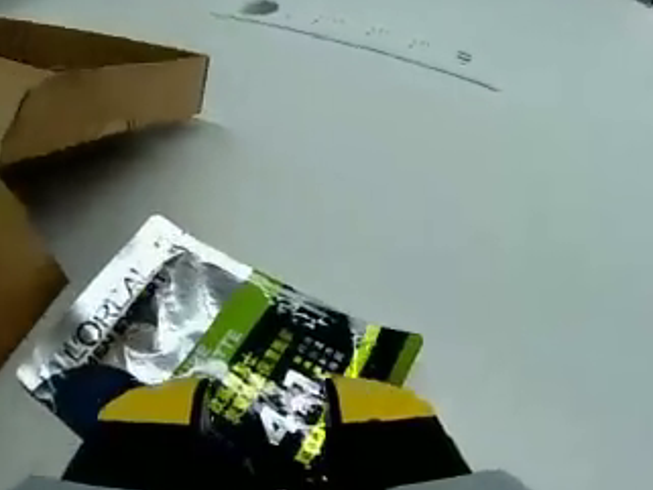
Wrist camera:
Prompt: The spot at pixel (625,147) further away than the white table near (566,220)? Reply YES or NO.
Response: YES

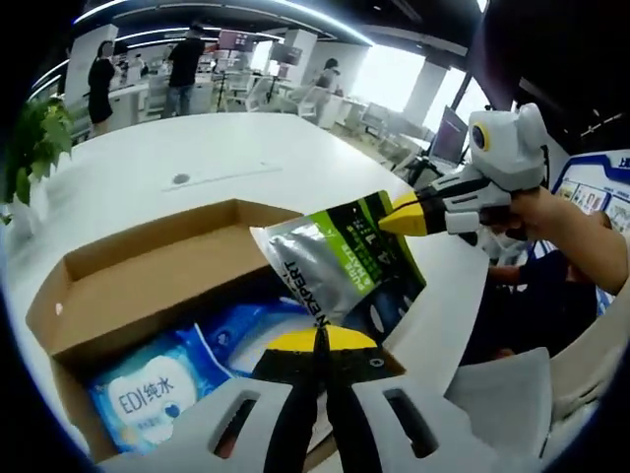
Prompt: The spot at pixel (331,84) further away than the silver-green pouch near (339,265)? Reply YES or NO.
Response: YES

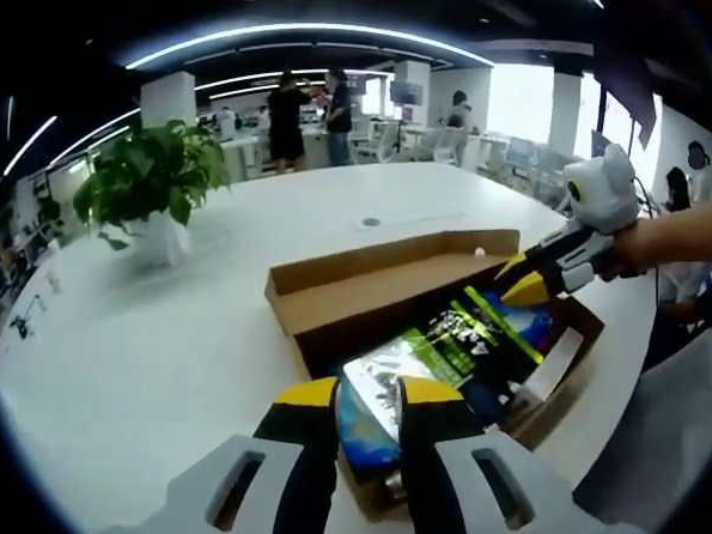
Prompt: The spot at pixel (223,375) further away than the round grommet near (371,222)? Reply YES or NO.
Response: NO

